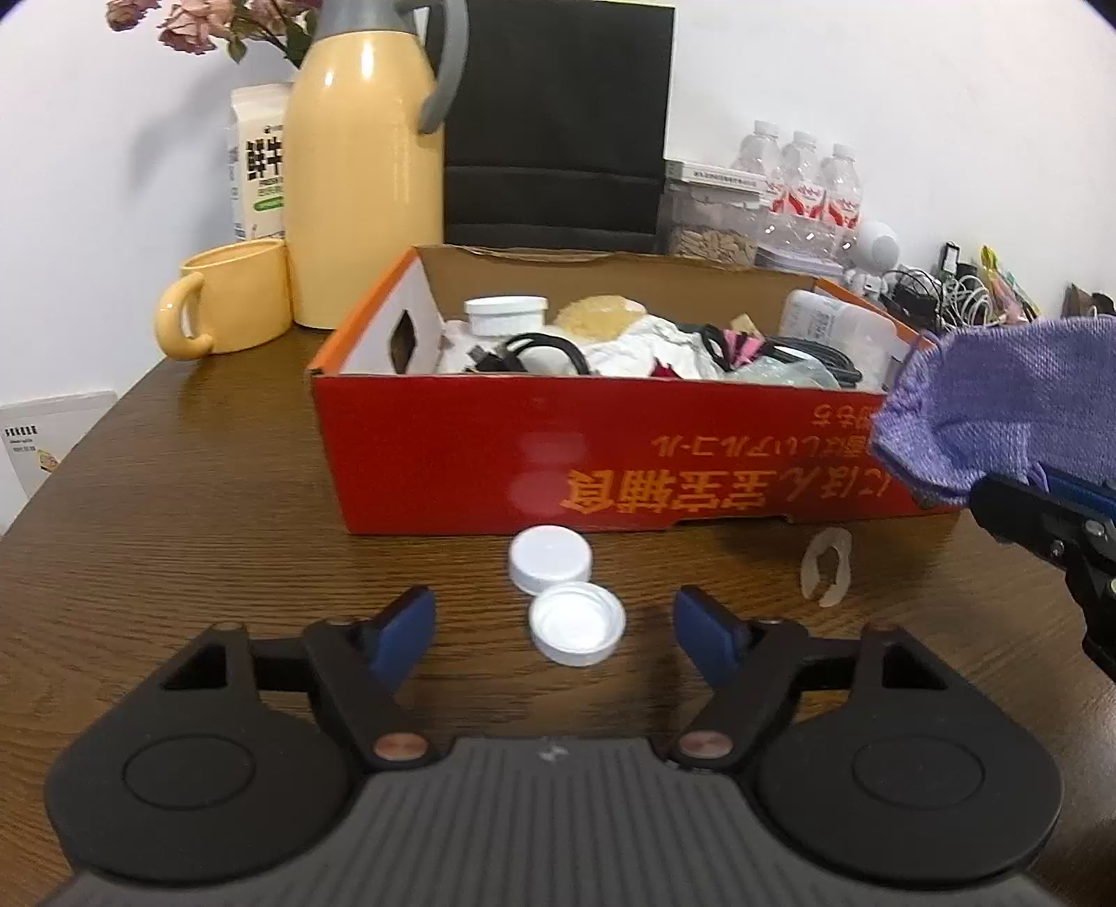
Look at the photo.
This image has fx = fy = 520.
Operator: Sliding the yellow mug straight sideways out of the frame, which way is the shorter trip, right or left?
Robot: Left
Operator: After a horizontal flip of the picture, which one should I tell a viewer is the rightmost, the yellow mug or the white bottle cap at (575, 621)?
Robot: The yellow mug
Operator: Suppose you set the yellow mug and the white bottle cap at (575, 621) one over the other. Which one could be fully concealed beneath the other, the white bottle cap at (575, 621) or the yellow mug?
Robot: The white bottle cap
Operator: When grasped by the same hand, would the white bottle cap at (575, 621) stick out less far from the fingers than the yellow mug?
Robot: Yes
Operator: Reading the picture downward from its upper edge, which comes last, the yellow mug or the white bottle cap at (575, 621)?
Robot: The white bottle cap
